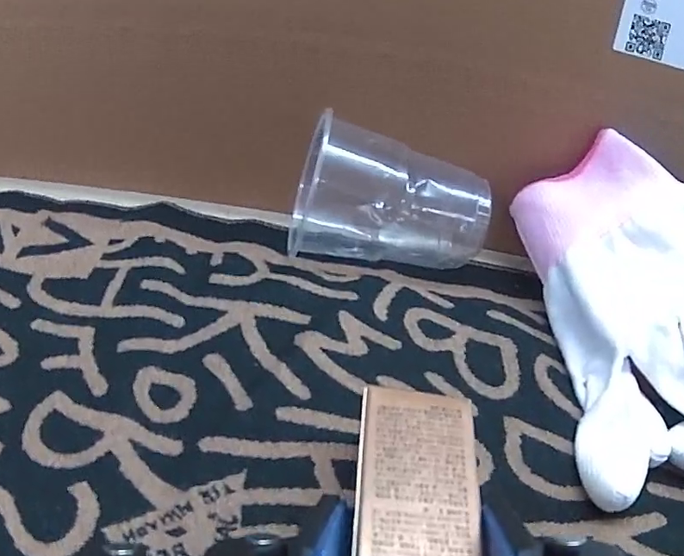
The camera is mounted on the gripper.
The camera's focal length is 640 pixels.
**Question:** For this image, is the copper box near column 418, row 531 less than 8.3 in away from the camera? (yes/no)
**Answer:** Yes.

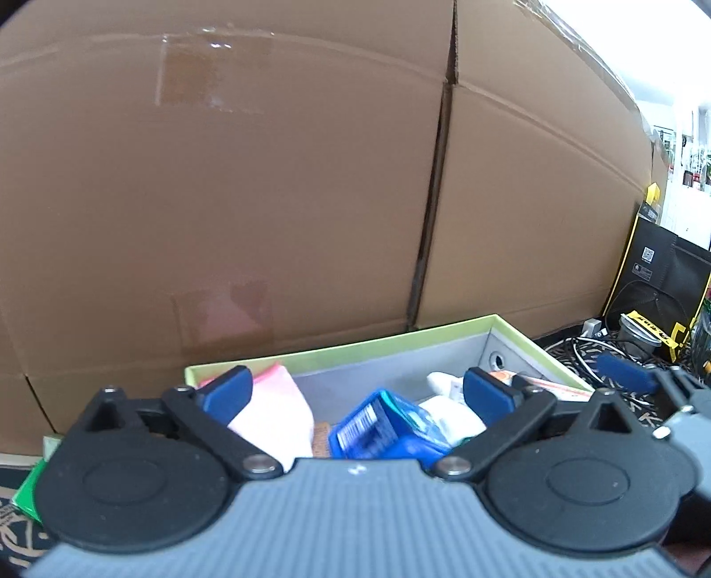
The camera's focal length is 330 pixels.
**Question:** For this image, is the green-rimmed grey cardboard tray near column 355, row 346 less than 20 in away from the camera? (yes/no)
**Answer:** Yes.

